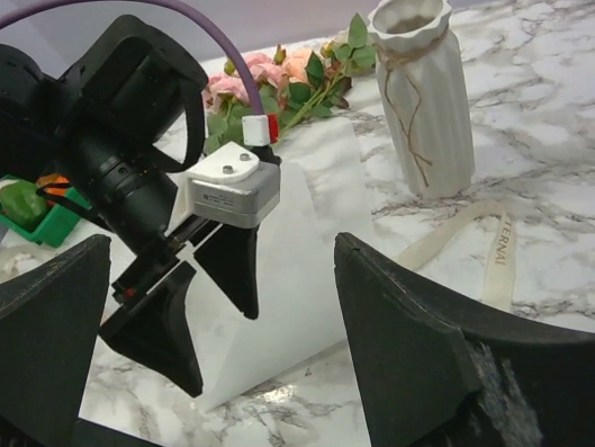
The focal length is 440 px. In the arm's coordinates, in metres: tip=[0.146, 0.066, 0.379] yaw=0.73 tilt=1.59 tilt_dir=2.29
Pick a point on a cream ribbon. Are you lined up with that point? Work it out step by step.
Cream ribbon: pixel (498, 284)
Where the gripper would land if lowered vertically: (404, 446)
Gap right in the image ≈ 0.129 m
Gap up in the image ≈ 0.133 m
Image right, in the arm's axes = (cos(yaw), sin(yaw)) = (cos(0.73), sin(0.73)) = (0.745, 0.667)
Image up, in the arm's axes = (-sin(yaw), cos(yaw)) = (-0.667, 0.745)
Move = gap right * image right + gap up * image up = 0.129 * (0.745, 0.667) + 0.133 * (-0.667, 0.745) = (0.007, 0.185) m
New position = tip + move = (0.146, 0.066) + (0.007, 0.185) = (0.153, 0.251) m
Length of the move = sqrt(0.007^2 + 0.185^2) = 0.185 m
Lined up (within 0.02 m)? 0.185 >= 0.02, so no
